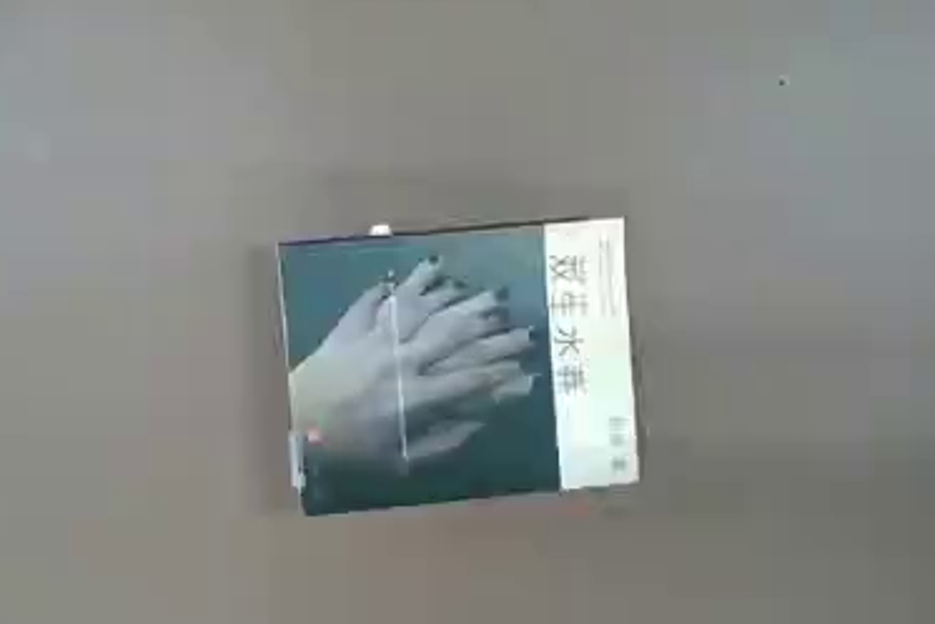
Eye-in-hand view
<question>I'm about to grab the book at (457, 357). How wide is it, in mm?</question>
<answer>210 mm</answer>
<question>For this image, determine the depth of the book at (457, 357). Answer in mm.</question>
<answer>587 mm</answer>
